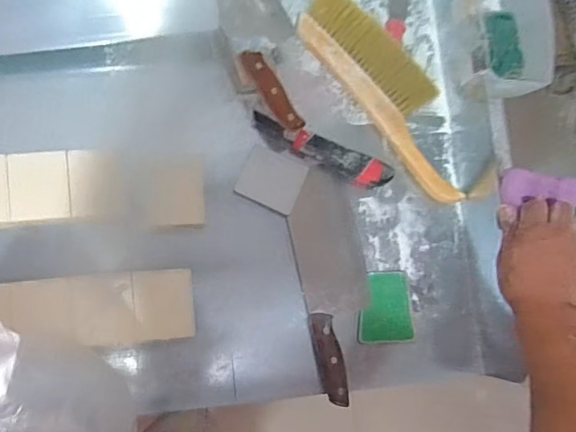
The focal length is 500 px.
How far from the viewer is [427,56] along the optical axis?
0.816 metres

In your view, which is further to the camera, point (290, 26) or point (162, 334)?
point (290, 26)

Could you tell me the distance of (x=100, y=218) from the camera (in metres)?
0.635

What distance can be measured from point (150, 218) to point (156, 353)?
18.0 centimetres

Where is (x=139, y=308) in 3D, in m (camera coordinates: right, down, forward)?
(-0.192, 0.120, 0.620)

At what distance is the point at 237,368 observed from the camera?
0.664 m

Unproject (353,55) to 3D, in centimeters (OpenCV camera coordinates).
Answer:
(8.8, -22.7, 76.7)

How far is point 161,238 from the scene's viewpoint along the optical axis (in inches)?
25.70

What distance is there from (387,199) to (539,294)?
0.242m

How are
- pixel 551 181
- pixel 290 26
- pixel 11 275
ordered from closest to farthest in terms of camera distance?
pixel 11 275 < pixel 551 181 < pixel 290 26

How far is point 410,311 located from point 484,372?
140 millimetres

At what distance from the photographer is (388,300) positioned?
28.20 inches

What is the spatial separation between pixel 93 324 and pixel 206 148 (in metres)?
0.281

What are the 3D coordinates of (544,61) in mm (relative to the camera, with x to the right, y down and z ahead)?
(336, -203, 760)

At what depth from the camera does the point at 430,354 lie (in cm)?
73.9

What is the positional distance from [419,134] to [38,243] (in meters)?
0.557

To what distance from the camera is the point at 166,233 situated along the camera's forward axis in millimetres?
656

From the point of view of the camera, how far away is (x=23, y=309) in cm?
58.8

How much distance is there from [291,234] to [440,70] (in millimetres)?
341

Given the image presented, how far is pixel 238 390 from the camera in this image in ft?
2.162

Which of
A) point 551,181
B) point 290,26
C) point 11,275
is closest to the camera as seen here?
point 11,275
